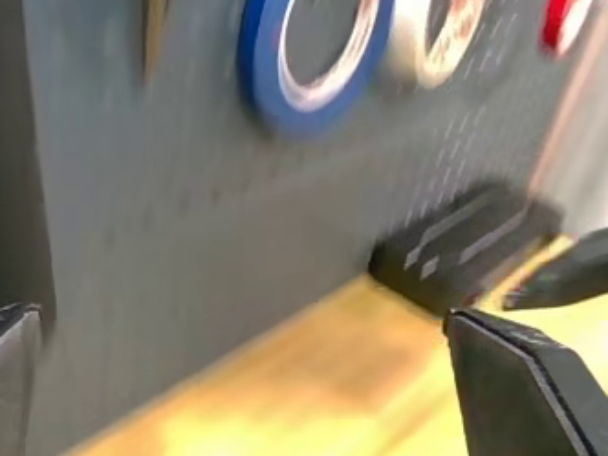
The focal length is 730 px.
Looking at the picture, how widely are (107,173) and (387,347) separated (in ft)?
0.90

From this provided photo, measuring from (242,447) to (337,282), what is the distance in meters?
0.17

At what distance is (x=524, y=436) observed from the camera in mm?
100

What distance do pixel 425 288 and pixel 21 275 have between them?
0.42 metres

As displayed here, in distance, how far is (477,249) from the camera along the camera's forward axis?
0.60 m

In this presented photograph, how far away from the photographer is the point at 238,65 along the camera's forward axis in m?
0.36

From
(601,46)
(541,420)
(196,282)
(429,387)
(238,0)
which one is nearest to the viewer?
(541,420)

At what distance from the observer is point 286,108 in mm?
382

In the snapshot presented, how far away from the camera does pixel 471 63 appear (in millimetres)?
574

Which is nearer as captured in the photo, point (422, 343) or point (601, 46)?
point (422, 343)

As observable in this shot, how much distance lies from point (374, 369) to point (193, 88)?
0.813 feet

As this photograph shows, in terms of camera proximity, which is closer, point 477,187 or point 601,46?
point 477,187

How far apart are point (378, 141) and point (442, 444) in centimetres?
20.3

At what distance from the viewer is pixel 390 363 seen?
19.96 inches

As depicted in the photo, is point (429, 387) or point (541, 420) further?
point (429, 387)

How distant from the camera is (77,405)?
37.4cm

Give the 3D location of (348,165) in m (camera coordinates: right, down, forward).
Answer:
(0.027, -0.041, 0.493)

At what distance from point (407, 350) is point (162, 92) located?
281 mm

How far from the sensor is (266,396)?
18.08 inches

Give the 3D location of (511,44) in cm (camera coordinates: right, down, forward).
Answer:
(16.1, -14.4, 61.8)

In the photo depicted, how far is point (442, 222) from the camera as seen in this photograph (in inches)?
24.53

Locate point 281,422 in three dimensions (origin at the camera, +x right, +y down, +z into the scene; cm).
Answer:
(-1.5, 12.0, 44.2)

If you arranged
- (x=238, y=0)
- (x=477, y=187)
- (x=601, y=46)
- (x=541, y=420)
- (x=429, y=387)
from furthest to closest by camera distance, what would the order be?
1. (x=601, y=46)
2. (x=477, y=187)
3. (x=429, y=387)
4. (x=238, y=0)
5. (x=541, y=420)
